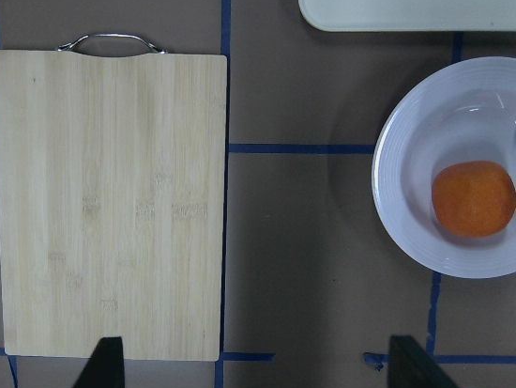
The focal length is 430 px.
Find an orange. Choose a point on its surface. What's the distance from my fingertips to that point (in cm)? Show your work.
Where the fingertips would meet: at (252, 347), depth ≈ 16.0 cm
Orange: at (473, 192), depth ≈ 41.3 cm
Forward = object depth − fingertip depth = 41.3 − 16.0 = 25.3 cm
Right of the fingertips ≈ 23.0 cm
Down from the fingertips ≈ -5.7 cm
Total distance = √(forward² + right² + down²) = √(25.3² + 23.0² + (-5.7)²) = 34.7 cm
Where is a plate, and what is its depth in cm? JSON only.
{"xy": [456, 118], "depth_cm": 45.2}
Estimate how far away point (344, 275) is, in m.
0.489
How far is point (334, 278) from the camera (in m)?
0.490
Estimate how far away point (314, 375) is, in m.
0.506
